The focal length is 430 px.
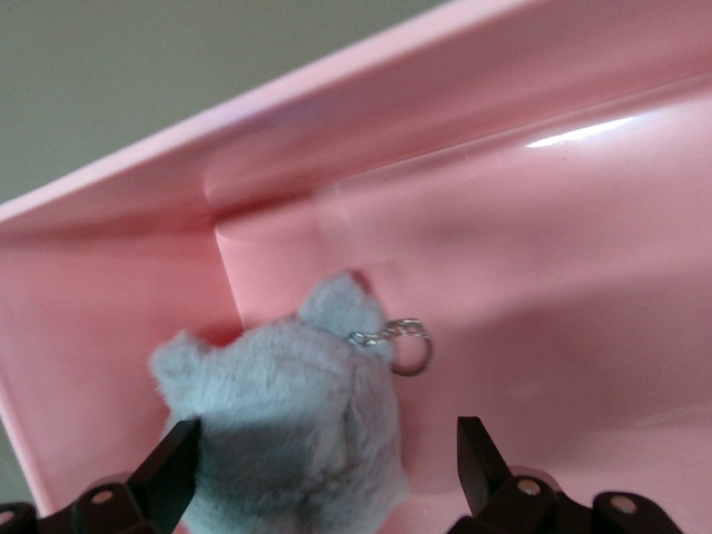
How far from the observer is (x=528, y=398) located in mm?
164

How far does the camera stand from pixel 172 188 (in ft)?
0.367

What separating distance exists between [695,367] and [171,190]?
0.170 metres

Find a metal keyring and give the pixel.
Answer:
(426, 354)

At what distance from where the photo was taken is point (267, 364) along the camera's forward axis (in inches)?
5.83

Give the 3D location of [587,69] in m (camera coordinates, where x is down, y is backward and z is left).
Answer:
(-0.041, -0.088, -0.047)

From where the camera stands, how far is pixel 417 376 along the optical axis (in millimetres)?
181

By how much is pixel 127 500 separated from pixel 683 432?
171mm

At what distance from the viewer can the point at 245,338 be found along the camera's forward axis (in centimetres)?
15.8

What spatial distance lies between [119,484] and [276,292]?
104 millimetres

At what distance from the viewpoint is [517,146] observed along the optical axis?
144mm

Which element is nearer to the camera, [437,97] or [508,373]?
[437,97]

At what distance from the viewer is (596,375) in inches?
5.98

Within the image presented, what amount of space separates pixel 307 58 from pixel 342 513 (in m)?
0.165

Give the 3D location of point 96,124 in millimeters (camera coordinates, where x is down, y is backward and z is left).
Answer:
(-75, -221, 136)

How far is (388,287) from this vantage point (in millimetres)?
176

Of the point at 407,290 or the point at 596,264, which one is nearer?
the point at 596,264
